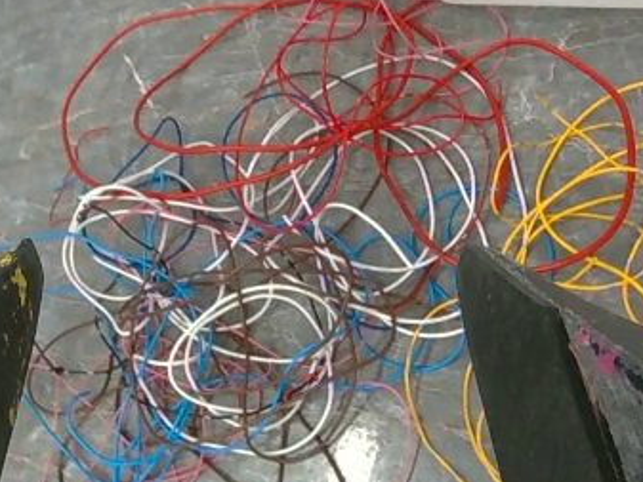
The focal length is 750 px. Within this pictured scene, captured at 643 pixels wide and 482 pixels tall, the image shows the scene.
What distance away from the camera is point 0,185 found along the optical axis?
503 mm

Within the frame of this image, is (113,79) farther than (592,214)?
Yes

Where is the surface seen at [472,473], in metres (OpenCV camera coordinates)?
(0.064, 0.099, 0.337)

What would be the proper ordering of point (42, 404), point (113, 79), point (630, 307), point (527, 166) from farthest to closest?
1. point (113, 79)
2. point (42, 404)
3. point (527, 166)
4. point (630, 307)

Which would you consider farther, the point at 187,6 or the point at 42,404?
the point at 187,6

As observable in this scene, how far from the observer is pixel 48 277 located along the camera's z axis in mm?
458

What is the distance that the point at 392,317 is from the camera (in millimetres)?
347

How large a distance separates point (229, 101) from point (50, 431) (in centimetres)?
21.9

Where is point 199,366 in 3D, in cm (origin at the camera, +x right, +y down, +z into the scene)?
(-6.0, 6.1, 36.9)

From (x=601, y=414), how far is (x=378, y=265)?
0.290 m

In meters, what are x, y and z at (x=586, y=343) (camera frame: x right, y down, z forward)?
(0.033, 0.013, 0.099)

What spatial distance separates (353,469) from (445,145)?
0.541 feet

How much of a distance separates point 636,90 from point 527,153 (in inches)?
2.38

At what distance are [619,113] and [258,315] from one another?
20.6 cm

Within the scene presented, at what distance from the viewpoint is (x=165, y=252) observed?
0.429 meters

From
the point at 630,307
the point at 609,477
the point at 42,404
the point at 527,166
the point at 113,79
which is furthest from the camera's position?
the point at 113,79

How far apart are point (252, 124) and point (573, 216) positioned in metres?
0.190

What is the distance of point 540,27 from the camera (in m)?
0.403

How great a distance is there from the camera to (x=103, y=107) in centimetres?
49.6

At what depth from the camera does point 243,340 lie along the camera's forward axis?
0.389 m

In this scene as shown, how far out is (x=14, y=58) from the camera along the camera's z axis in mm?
552

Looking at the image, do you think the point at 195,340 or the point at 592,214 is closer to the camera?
the point at 592,214

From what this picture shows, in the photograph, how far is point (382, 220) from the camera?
15.49 inches
